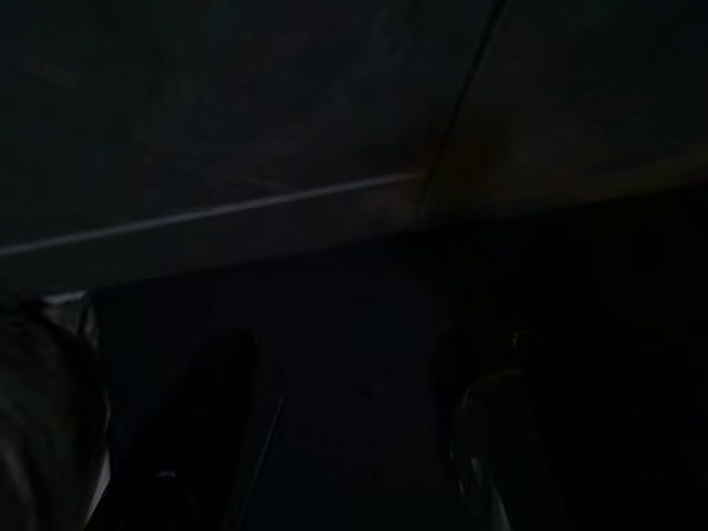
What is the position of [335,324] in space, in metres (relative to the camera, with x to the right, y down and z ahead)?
(-0.034, 0.086, 0.651)

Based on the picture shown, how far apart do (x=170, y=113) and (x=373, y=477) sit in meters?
0.58

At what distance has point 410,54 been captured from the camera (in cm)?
17.0

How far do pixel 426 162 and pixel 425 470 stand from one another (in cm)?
48.9

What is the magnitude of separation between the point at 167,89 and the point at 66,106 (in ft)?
0.13

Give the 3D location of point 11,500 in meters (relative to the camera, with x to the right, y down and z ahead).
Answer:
(-0.412, 0.278, 0.530)

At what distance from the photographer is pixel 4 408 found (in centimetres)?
54.6

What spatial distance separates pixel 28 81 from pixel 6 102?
1.7cm

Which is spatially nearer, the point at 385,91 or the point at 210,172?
the point at 385,91

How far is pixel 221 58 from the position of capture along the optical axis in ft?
0.50

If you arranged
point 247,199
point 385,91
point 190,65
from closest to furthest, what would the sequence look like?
point 190,65 < point 385,91 < point 247,199

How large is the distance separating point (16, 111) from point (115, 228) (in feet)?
0.57

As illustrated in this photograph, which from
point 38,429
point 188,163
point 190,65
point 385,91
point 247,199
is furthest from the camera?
point 38,429

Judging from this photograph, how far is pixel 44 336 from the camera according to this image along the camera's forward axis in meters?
0.64

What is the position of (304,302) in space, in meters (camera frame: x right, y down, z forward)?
(-0.080, 0.054, 0.656)

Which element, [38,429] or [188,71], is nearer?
[188,71]

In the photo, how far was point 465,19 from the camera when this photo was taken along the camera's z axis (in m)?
0.16

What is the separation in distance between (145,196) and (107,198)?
21 mm

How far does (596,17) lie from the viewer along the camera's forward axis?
0.17 m

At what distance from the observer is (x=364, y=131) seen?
23.1 centimetres

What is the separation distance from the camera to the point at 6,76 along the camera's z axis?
0.14 metres

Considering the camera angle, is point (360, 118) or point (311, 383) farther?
point (311, 383)

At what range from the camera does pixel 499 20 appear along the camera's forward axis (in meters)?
0.16
